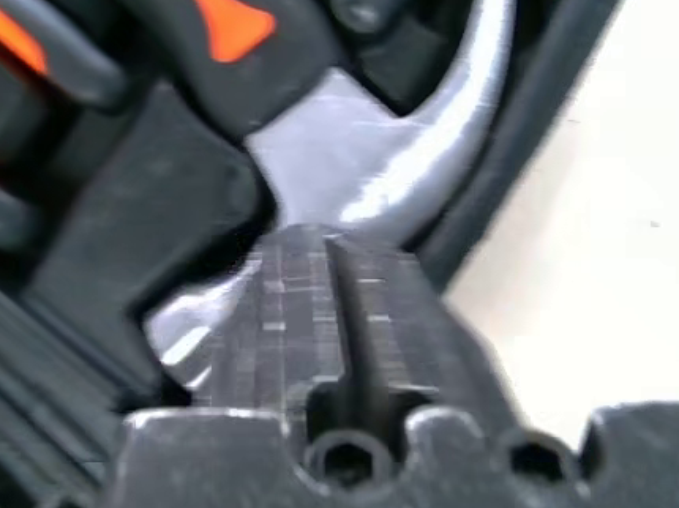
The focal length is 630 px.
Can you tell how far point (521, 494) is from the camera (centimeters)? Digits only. 5.2
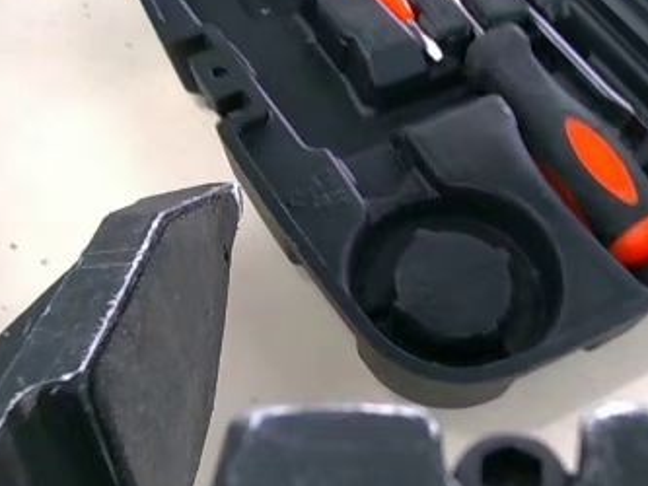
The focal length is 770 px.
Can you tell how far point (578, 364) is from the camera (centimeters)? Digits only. 20.4
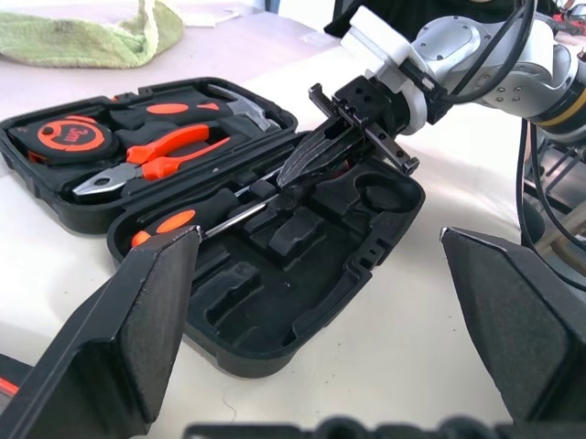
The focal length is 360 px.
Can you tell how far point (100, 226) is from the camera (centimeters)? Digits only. 22.1
